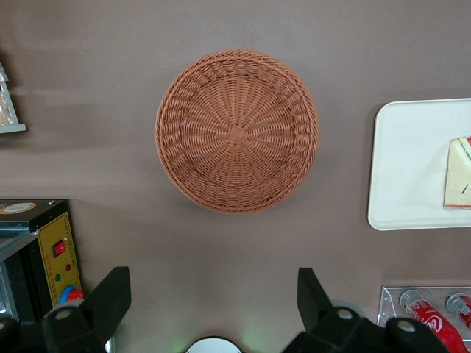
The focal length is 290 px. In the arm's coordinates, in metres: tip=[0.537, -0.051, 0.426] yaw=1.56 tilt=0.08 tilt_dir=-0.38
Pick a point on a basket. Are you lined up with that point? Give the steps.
Basket: pixel (237, 132)
Spot straight below the gripper: (236, 156)
Gap right in the image ≈ 0.002 m
Gap up in the image ≈ 0.048 m
Image right, in the arm's axes = (cos(yaw), sin(yaw)) = (cos(1.56), sin(1.56)) = (0.011, 1.000)
Image up, in the arm's axes = (-sin(yaw), cos(yaw)) = (-1.000, 0.011)
Move = gap right × image right + gap up × image up = 0.002 × (0.011, 1.000) + 0.048 × (-1.000, 0.011) = (-0.048, 0.003) m
New position = tip + move = (0.537, -0.051) + (-0.048, 0.003) = (0.489, -0.048) m
Distance to move = √((-0.048)² + 0.003²) = 0.048 m
Lined up (within 0.02 m)? 0.048 ≥ 0.02, so no
